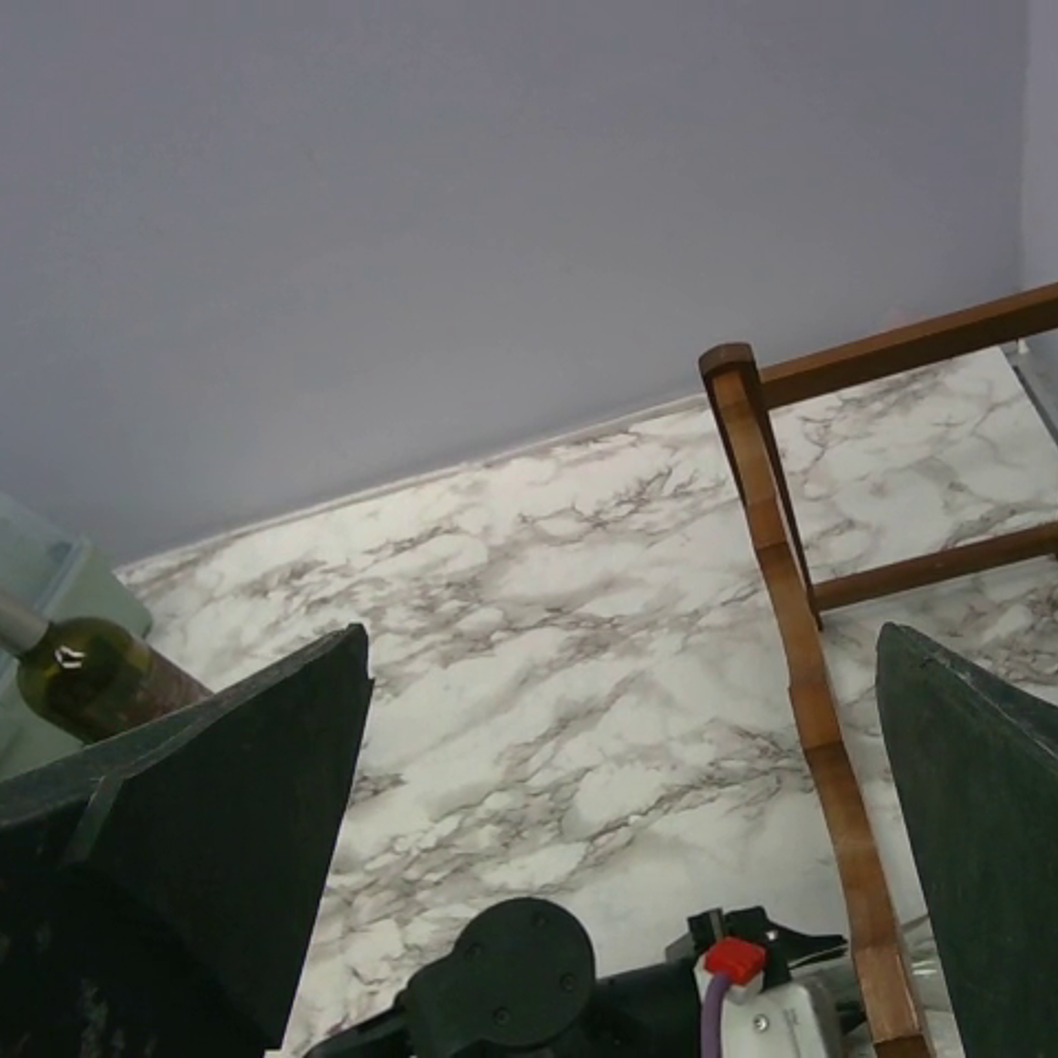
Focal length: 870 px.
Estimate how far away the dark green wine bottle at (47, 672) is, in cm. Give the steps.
True size ≈ 6.5 cm
Edge pixels: (29, 704), (80, 617)
Size in the image = √((80 - 29)² + (704 - 617)²) = 101 px
Distance = focal length × true size / size in the image = 870 × 6.5 / 101 = 56.0 cm
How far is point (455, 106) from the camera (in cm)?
63.5
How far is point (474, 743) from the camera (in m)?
0.669
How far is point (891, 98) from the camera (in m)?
0.663
